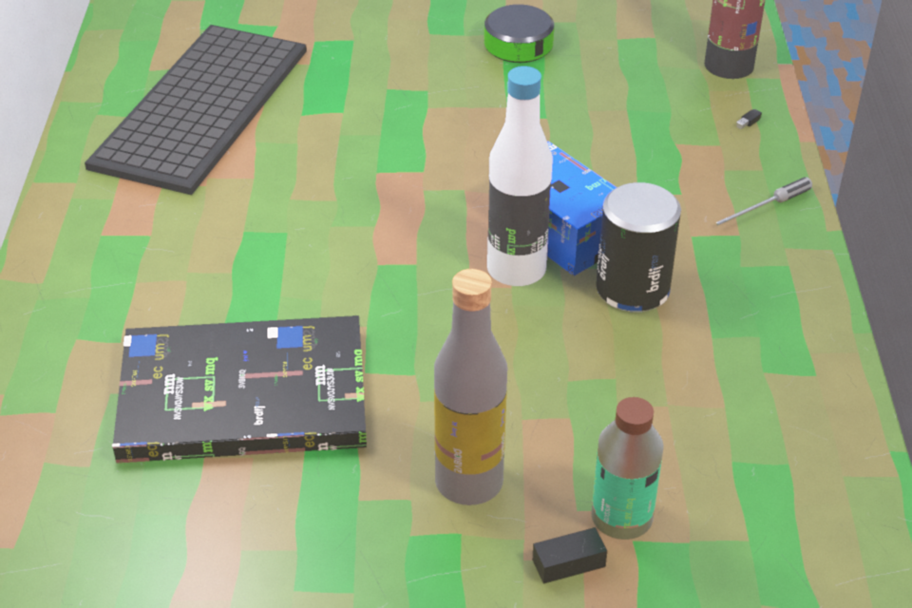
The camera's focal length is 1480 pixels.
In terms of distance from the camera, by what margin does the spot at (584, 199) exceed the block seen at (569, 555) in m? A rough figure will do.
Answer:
0.3 m
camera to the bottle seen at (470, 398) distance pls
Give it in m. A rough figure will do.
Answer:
1.2 m
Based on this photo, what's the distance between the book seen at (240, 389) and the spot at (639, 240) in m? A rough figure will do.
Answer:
0.4 m
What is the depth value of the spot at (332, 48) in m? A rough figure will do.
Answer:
1.8 m
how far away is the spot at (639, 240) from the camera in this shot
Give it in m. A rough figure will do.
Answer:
1.4 m
